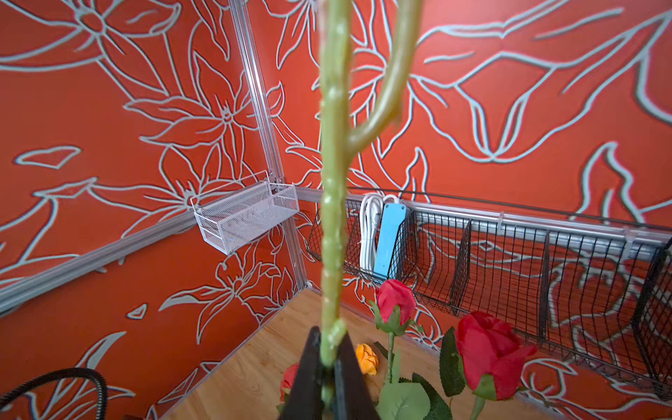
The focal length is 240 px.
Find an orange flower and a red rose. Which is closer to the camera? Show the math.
Orange flower: at (367, 357), depth ≈ 59.9 cm
Red rose: at (493, 355), depth ≈ 18.5 cm
Compare the depths: 18.5 < 59.9
Closer: red rose
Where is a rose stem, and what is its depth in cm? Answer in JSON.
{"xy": [344, 142], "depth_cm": 5.8}
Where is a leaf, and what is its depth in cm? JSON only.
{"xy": [453, 381], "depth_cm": 22.6}
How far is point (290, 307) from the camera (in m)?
0.872
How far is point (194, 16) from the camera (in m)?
0.603
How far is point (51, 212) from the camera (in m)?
0.462
